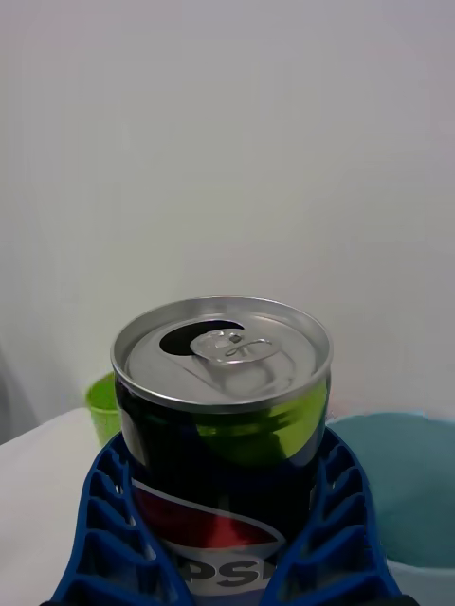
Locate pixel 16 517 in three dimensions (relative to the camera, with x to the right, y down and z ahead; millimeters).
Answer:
(-348, 356, 619)

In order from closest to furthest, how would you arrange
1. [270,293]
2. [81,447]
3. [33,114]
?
[270,293], [33,114], [81,447]

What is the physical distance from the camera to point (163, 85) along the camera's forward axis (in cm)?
46.1

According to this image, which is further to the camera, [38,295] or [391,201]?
[38,295]

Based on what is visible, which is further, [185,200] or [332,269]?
[185,200]

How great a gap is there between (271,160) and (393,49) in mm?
138

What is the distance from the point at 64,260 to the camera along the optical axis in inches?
30.00

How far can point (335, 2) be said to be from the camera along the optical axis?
12.61 inches

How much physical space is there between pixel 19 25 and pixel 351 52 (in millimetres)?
564

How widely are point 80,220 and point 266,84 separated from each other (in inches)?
17.32

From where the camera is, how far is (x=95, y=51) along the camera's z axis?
1.711 ft

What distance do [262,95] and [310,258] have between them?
0.178 metres

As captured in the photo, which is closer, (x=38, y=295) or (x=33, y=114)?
(x=33, y=114)

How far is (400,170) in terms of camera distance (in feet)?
1.053

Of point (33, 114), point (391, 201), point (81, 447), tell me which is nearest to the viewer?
point (391, 201)

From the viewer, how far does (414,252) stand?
0.327 metres

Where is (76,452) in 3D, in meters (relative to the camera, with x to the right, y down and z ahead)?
(-0.310, 0.309, 0.780)

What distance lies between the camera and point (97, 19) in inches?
19.90

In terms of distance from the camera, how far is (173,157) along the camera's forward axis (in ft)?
1.573

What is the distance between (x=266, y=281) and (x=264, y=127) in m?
0.166

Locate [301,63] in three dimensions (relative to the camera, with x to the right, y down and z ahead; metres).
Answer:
(0.075, -0.232, 0.352)

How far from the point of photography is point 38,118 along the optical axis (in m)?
0.638

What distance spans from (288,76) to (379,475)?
1.295 ft
